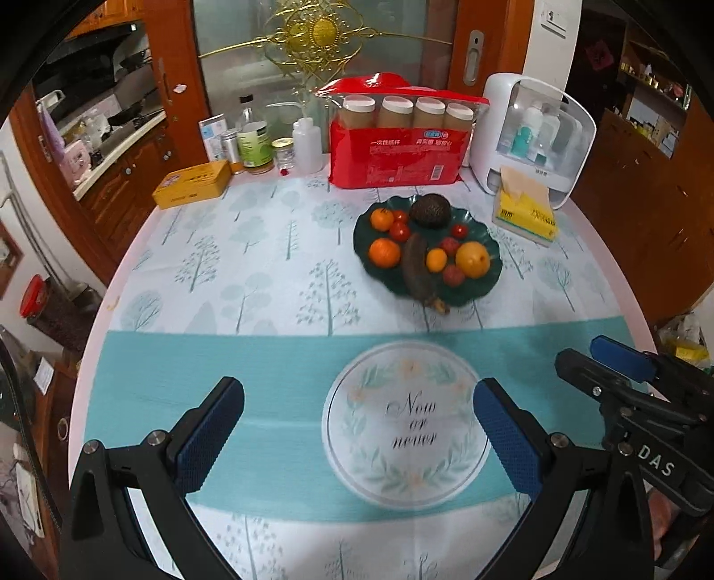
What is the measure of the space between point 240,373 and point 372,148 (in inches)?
16.51

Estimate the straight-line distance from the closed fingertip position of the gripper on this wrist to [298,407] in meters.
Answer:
0.195

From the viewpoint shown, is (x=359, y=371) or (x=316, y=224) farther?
(x=316, y=224)

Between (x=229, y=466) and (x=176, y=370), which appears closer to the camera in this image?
(x=229, y=466)

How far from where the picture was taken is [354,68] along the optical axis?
1.522 ft

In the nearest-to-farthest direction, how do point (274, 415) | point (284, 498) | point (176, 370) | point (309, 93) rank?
point (284, 498)
point (274, 415)
point (176, 370)
point (309, 93)

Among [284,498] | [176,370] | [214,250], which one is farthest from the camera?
[214,250]

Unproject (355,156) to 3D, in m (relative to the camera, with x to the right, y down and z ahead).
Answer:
(0.001, -0.263, 0.447)

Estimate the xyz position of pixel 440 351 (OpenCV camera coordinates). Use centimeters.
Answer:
(10.8, 6.2, 33.5)

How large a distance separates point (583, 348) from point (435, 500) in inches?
13.19

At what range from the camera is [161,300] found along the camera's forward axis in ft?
1.215

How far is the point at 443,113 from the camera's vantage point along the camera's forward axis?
39.9cm

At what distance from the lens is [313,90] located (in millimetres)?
515

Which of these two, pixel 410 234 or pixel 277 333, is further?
pixel 410 234

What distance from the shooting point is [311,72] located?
46.8 cm

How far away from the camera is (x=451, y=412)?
0.291 metres

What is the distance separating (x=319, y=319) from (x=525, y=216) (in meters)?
0.421

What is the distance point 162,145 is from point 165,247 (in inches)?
60.05

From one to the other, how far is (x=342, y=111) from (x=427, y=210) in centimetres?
22.2

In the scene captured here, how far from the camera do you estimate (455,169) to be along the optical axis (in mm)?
512

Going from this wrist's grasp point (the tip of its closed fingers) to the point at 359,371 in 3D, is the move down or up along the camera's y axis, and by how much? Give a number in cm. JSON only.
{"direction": "down", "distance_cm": 4.7}

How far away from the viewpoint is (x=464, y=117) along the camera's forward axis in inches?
15.81

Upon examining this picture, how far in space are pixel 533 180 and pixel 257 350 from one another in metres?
0.597

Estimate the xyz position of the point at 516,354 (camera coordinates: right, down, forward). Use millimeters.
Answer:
(223, 73, 330)

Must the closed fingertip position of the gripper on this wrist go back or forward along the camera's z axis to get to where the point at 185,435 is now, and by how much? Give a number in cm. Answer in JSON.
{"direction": "back", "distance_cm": 6.3}

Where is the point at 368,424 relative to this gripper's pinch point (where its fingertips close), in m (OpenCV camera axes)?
(0.015, 0.101, 0.154)

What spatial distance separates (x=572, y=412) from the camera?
275 mm
